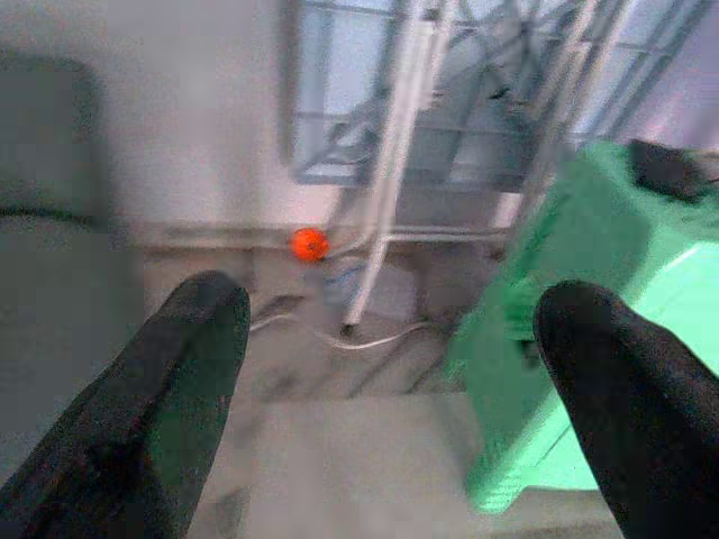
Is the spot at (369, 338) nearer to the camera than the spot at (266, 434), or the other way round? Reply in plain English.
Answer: The spot at (266, 434) is closer to the camera.
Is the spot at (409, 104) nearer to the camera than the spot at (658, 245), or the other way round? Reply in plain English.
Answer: The spot at (658, 245) is closer to the camera.
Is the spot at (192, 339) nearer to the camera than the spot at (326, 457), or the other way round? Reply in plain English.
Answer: The spot at (192, 339) is closer to the camera.
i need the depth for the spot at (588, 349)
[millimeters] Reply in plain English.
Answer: The camera is 81 millimeters from the spot at (588, 349).
